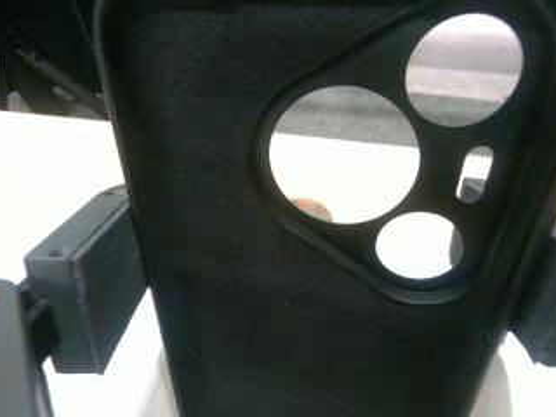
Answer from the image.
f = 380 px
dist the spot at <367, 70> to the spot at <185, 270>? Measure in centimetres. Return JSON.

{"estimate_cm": 5.2}

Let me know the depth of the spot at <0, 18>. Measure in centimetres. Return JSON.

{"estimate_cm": 112.6}

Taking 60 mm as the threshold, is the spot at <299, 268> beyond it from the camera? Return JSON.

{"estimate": true}

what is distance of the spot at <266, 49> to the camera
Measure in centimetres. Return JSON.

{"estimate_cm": 6.0}

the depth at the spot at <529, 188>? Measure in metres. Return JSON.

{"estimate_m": 0.065}

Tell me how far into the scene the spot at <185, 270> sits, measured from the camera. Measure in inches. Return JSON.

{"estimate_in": 3.1}

